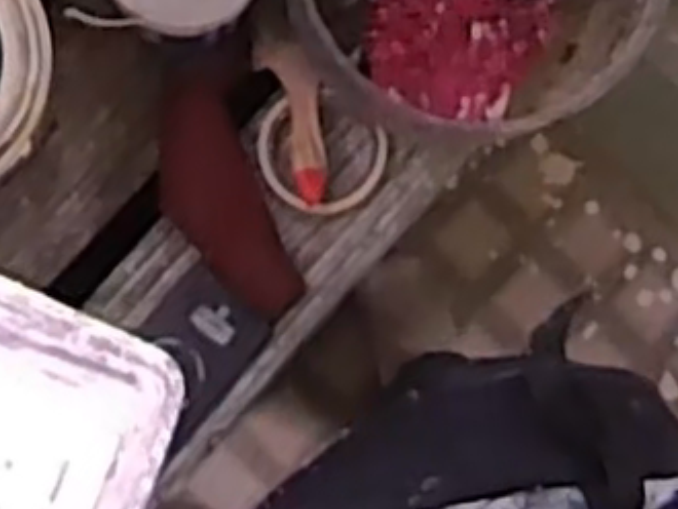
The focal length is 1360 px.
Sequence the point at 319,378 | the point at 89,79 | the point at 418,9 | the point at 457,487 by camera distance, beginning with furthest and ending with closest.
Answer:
1. the point at 319,378
2. the point at 89,79
3. the point at 418,9
4. the point at 457,487

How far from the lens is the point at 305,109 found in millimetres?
1005

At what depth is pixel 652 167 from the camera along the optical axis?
5.317 feet

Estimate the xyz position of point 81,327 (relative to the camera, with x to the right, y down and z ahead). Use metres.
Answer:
(-0.111, 0.031, 0.595)

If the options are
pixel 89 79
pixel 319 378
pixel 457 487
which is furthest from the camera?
pixel 319 378

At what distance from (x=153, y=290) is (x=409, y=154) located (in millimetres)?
220

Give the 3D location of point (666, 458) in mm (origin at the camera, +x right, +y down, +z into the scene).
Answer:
(146, 91, 602)

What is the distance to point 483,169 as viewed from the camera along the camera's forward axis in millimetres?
1610

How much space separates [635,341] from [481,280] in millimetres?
197

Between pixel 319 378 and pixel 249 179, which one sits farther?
pixel 319 378

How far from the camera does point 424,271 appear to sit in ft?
5.14

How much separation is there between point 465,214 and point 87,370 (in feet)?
3.37

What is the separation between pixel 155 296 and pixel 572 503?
568 millimetres

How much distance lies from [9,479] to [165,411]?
0.07 meters

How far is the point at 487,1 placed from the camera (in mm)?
889

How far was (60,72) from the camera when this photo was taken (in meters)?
1.02

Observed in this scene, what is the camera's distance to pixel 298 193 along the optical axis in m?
0.99

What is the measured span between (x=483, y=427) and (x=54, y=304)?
0.19m

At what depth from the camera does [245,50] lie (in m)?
1.01

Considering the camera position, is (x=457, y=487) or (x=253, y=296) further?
(x=253, y=296)

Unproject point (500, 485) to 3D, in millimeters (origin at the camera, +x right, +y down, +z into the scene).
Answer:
(66, 94, 557)

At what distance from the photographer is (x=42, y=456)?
592 mm

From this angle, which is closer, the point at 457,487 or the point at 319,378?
the point at 457,487
